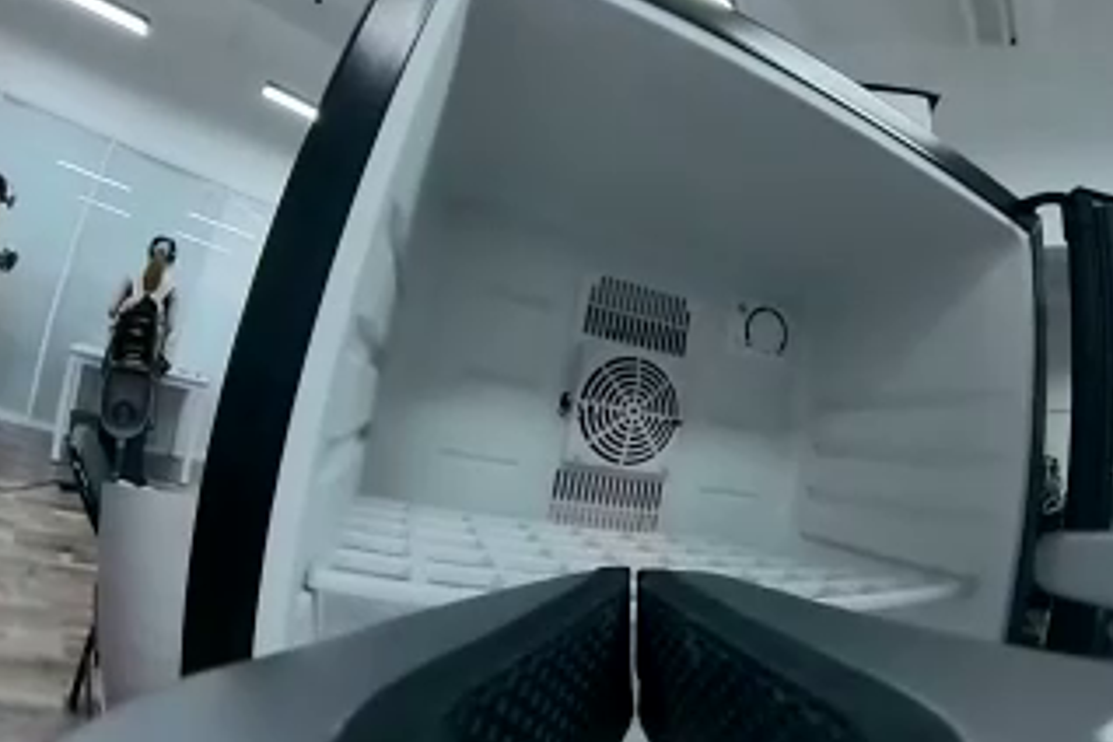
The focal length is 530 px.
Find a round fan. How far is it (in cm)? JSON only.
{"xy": [628, 404], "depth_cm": 39.5}
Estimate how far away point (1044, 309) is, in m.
0.30
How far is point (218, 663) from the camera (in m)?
0.11
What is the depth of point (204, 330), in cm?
307.8
